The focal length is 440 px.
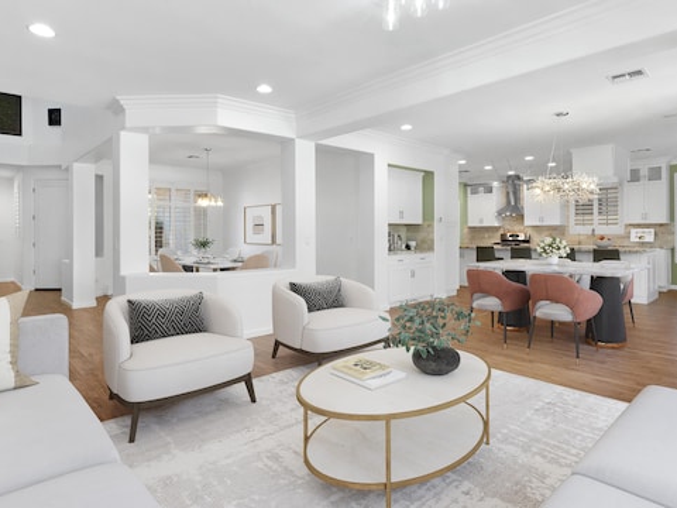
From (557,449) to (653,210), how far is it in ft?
26.1

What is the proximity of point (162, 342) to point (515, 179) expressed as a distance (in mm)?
9165

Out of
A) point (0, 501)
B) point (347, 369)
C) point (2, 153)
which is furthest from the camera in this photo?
point (2, 153)

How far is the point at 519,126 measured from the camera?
584 centimetres

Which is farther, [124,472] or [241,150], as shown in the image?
[241,150]

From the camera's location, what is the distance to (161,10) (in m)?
2.86

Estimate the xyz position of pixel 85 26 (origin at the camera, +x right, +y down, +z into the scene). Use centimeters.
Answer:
(-176, -158, 305)

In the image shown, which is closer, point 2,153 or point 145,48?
point 145,48

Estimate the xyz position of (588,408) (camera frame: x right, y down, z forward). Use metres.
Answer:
(1.67, 1.03, 2.93)

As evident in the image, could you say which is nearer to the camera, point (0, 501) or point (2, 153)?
point (0, 501)

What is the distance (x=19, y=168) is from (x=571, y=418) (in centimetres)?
970

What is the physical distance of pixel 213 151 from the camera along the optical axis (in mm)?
7820

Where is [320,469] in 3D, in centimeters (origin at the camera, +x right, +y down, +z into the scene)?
(-8, 98, 200)

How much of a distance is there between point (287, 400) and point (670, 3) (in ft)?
11.1

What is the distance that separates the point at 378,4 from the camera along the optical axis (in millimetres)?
2794

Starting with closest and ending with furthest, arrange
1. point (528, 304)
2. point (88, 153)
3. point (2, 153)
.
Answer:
1. point (528, 304)
2. point (88, 153)
3. point (2, 153)

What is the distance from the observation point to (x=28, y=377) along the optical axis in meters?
2.07

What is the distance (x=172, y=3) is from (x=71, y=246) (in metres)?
5.49

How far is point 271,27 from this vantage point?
122 inches

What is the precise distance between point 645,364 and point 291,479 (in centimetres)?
345

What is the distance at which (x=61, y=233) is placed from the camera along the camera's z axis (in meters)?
8.37

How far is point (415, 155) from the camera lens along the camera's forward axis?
7.02 metres

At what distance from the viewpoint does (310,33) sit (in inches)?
126
